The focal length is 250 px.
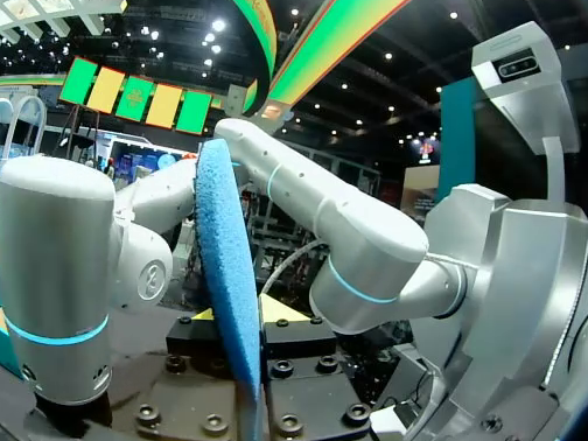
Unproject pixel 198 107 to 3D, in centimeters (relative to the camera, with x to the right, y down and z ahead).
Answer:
(-276.8, -335.3, 641.2)

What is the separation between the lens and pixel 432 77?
4538mm

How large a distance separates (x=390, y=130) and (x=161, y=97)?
23.825 feet

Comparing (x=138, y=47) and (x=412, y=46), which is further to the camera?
(x=138, y=47)

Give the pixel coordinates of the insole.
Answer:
(230, 300)

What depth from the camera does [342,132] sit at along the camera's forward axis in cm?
742.0

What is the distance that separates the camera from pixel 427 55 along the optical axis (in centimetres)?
390.2

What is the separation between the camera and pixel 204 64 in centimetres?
565.2

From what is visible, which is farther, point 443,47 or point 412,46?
point 412,46

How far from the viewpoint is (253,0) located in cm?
305.4

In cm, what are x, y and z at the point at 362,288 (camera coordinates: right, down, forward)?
(8.7, 8.5, 29.4)

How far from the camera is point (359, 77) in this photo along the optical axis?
5491 millimetres

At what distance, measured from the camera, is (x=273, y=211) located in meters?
2.469

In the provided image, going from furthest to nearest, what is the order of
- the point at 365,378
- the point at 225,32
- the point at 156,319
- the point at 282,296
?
the point at 225,32, the point at 282,296, the point at 365,378, the point at 156,319

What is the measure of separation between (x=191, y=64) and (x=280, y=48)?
2885mm

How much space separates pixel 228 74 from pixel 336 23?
4.029m

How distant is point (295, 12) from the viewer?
3799 mm

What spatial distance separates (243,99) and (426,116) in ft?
18.050
